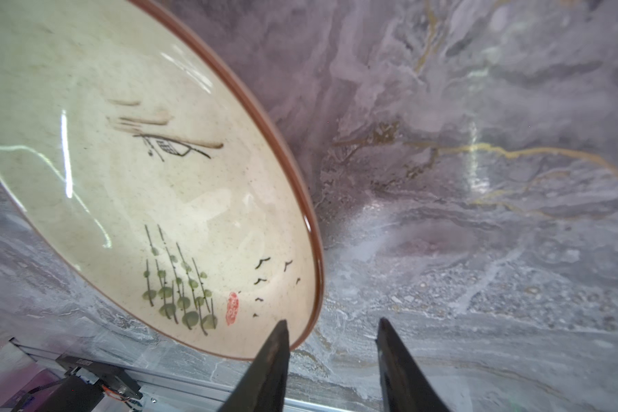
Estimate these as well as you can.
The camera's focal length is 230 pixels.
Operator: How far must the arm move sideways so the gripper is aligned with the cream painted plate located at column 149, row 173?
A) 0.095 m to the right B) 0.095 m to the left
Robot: B) 0.095 m to the left
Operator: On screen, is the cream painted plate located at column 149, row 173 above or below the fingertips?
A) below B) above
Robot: B) above
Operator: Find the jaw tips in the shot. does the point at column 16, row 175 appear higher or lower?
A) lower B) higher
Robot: B) higher
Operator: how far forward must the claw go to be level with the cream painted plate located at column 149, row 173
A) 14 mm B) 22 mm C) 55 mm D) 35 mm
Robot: C) 55 mm
